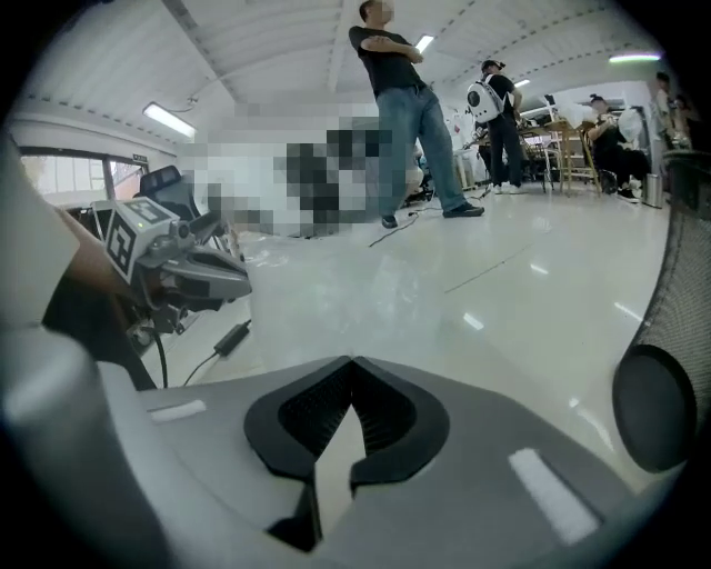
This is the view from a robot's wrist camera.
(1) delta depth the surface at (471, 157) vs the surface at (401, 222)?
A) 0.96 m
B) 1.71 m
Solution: B
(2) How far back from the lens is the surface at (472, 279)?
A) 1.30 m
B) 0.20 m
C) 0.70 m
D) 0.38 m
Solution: D
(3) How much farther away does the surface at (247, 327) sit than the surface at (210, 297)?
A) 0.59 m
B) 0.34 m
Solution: B
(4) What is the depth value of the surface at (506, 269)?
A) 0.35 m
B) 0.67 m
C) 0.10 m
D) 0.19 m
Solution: A
